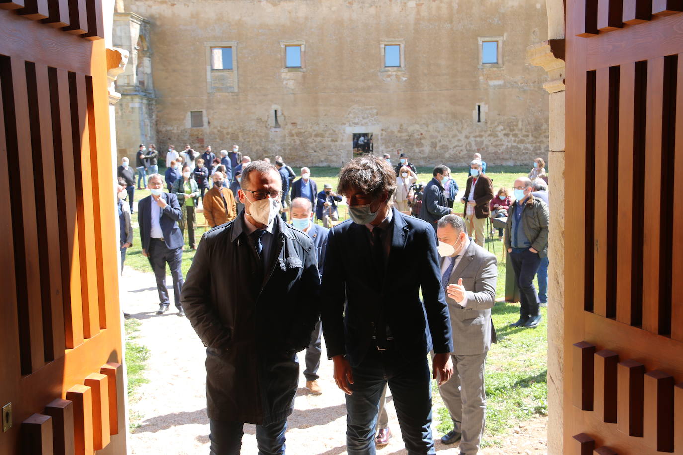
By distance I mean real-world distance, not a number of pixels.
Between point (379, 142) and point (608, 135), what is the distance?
82.0 ft

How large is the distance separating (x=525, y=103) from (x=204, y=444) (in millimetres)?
25210

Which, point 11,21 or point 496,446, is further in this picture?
point 496,446

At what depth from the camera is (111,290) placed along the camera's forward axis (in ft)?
11.5

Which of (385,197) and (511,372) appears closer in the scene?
(385,197)

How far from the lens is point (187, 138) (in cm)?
2811

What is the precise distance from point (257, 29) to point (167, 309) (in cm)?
2087

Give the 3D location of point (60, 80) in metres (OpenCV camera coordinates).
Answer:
(-1.29, -0.68, 3.01)

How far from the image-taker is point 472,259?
4328 mm

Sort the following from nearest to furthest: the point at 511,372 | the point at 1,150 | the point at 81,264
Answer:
the point at 1,150 → the point at 81,264 → the point at 511,372

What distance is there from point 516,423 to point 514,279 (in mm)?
3705

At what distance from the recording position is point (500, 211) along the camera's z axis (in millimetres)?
11445

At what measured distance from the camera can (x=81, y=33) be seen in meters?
3.19

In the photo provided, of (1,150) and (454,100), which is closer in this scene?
(1,150)

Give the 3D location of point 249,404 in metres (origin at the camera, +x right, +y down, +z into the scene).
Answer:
(-0.46, 0.88, 3.25)

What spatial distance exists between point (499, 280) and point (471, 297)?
5889mm

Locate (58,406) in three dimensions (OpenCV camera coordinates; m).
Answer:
(-1.26, 0.80, 2.91)

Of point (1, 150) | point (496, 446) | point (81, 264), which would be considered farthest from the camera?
point (496, 446)

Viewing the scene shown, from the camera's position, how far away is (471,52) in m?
27.1

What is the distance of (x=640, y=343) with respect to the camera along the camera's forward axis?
297 centimetres

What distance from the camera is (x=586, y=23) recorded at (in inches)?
125

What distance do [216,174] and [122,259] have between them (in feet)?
6.56

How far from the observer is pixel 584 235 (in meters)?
3.31
